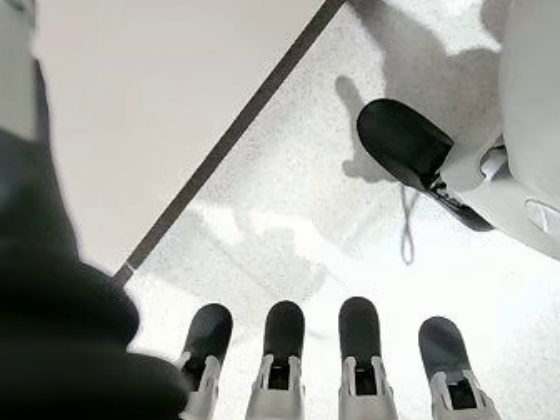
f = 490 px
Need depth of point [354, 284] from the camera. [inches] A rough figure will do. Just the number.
21
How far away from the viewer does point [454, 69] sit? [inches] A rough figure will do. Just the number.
20
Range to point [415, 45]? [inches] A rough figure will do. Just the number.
20
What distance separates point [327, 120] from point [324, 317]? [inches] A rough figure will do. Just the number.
8
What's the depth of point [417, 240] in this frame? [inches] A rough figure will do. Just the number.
20
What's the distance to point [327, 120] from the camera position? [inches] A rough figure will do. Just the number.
21
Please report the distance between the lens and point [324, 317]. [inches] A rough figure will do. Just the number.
21
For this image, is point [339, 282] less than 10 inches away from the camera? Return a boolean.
False
